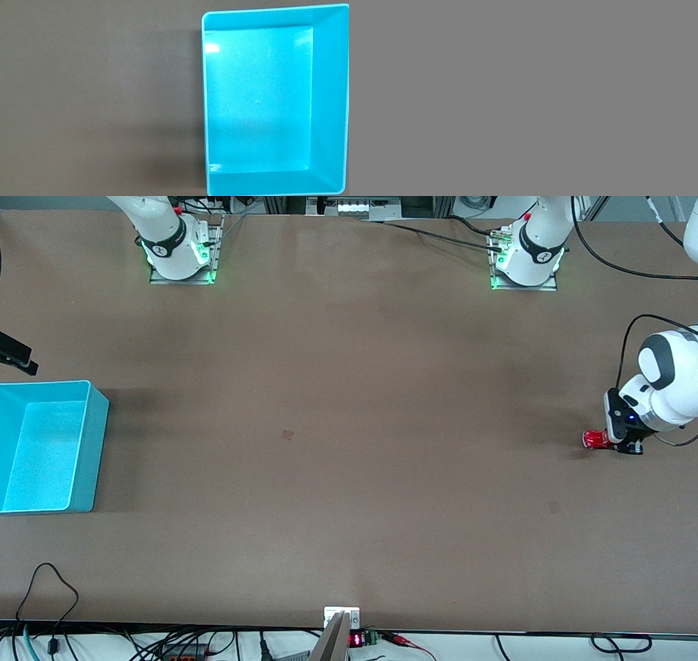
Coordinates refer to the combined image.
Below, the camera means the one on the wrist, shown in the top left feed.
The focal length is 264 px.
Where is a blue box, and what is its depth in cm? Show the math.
Location: (331, 89)
Edges: (276, 9), (282, 195)
Span in the image = sqrt((282 - 276)^2 + (195 - 9)^2) = 186 px
Actual span ≈ 31.9 cm
Distance from the camera = focal length * actual span / span in the image = 264 * 31.9 / 186 = 45.3 cm
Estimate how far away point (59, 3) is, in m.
0.529
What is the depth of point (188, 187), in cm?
56.6
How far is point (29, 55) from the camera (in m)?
0.544
